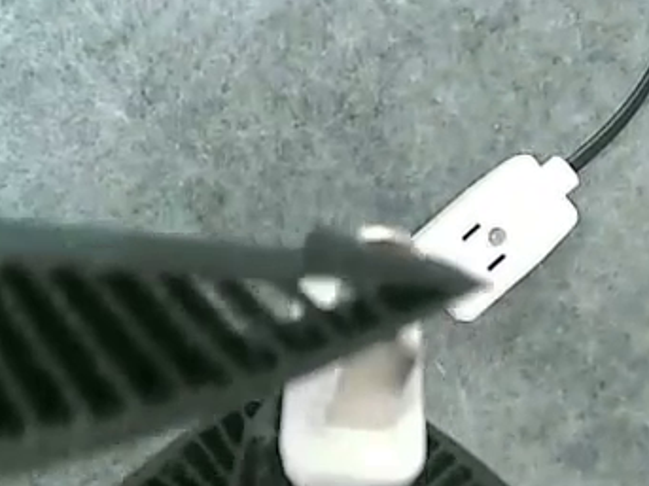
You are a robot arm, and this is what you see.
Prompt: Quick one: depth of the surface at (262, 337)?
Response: 2.7 inches.

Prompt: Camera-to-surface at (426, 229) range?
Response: 10.1 inches.

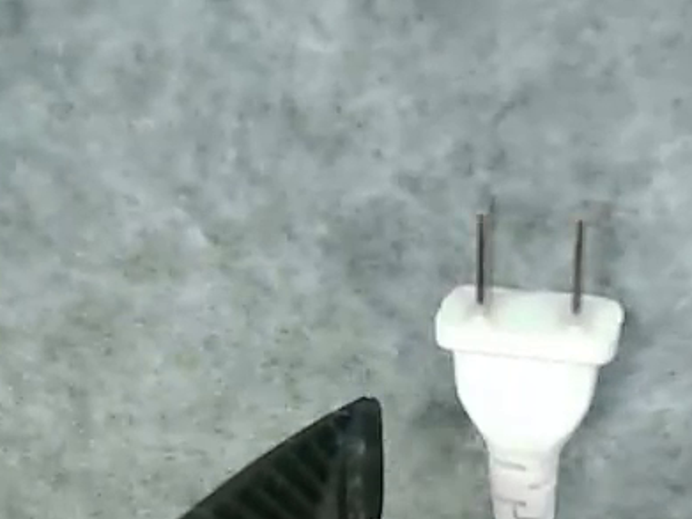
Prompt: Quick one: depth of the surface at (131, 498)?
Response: 6.4 inches.

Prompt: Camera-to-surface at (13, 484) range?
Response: 6.9 inches.

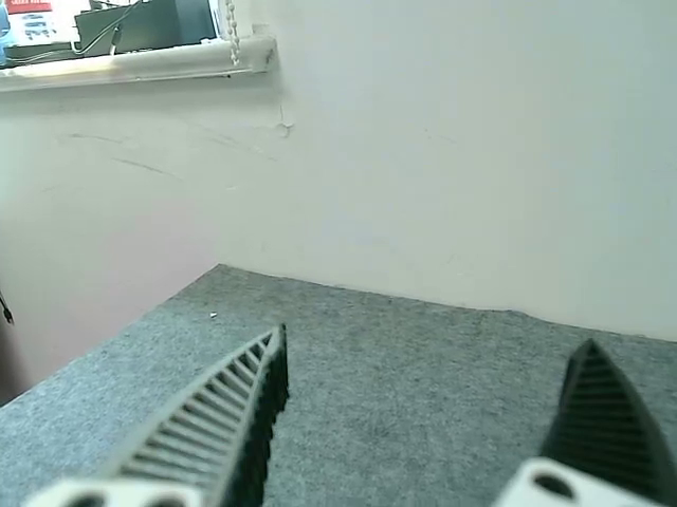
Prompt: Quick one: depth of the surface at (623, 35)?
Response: 14.2 inches.

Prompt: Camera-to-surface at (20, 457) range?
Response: 14.2 inches.

